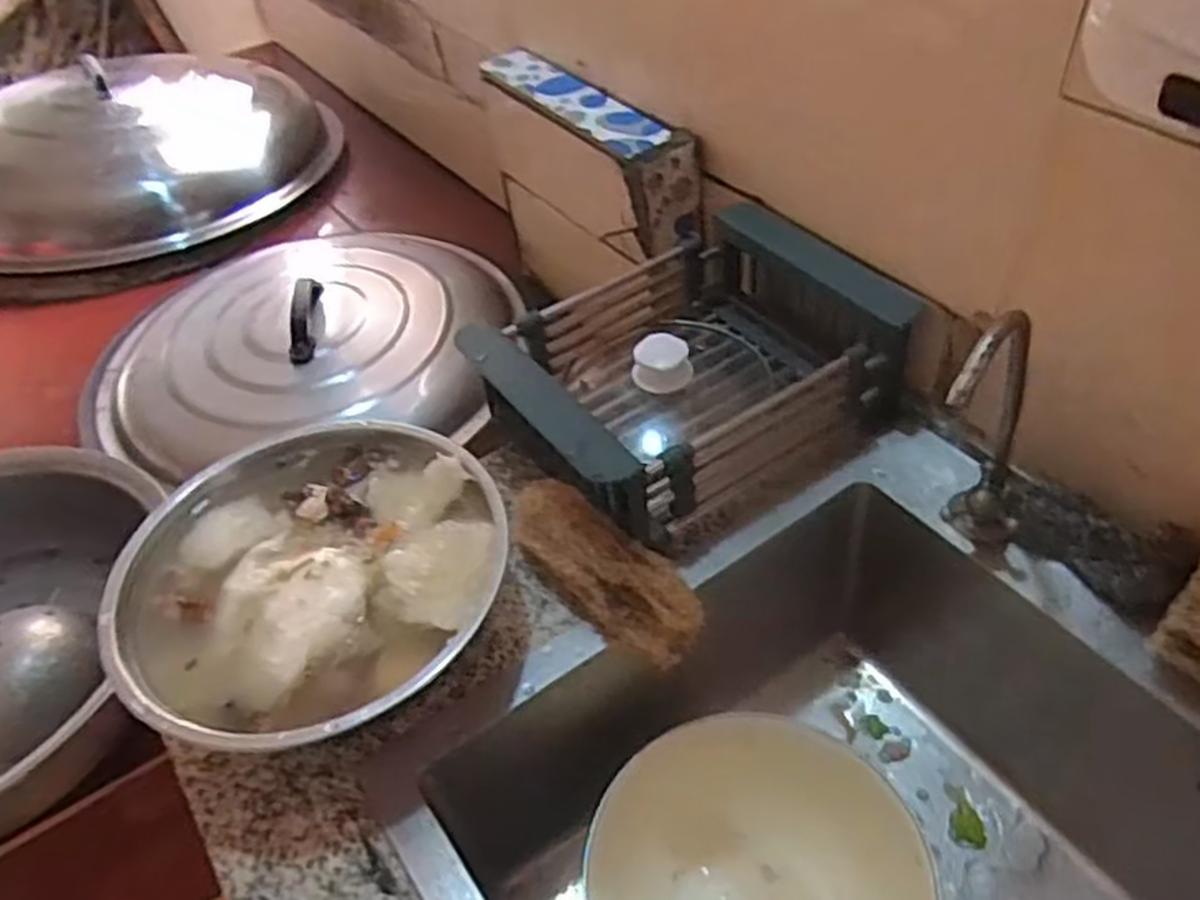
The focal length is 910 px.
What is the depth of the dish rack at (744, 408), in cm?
64.2
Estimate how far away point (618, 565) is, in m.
0.55
